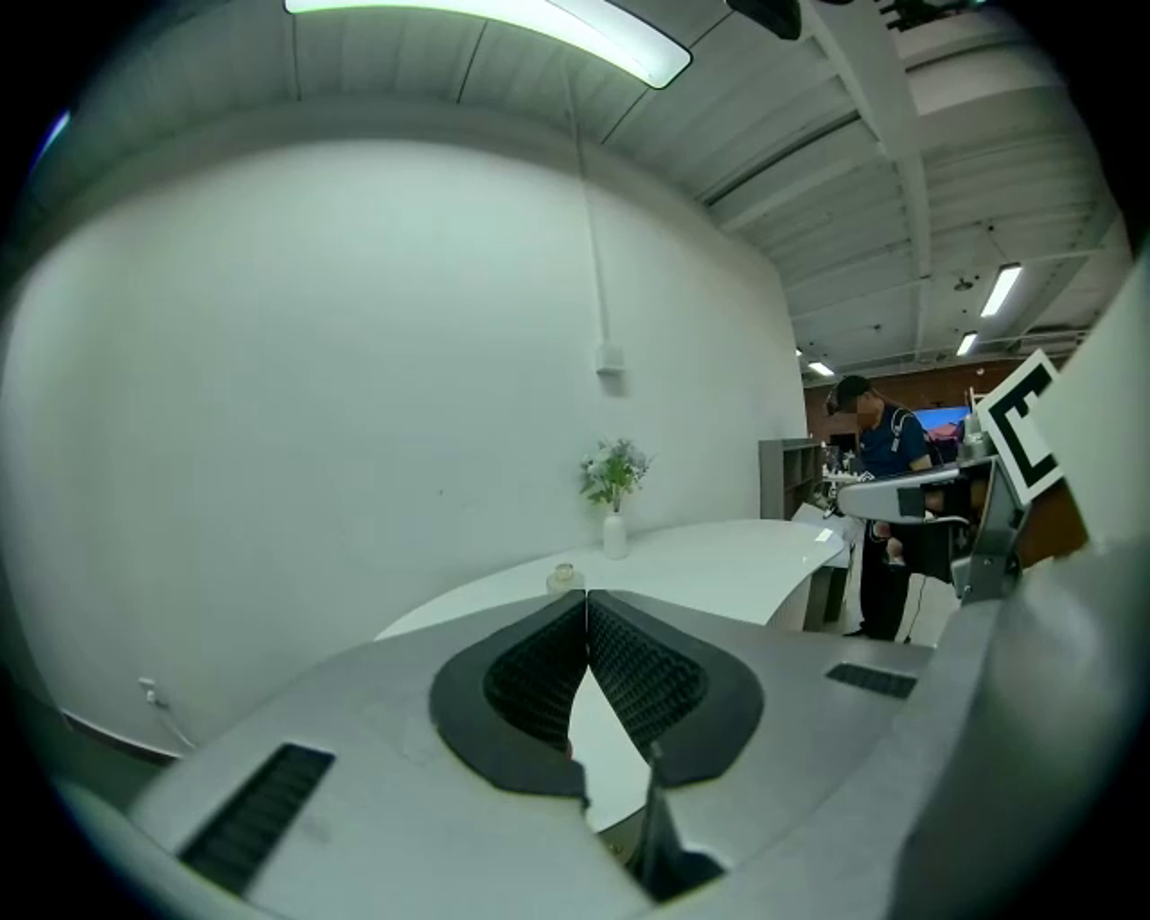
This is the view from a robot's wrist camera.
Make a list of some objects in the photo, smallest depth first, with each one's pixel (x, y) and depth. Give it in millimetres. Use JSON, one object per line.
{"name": "small glass jar", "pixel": [563, 579], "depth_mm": 429}
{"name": "white vase", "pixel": [615, 538], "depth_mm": 676}
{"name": "green plant", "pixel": [617, 469], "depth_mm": 687}
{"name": "white wall outlet box", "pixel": [610, 360], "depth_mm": 800}
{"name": "gray shelf", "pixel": [789, 469], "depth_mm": 1326}

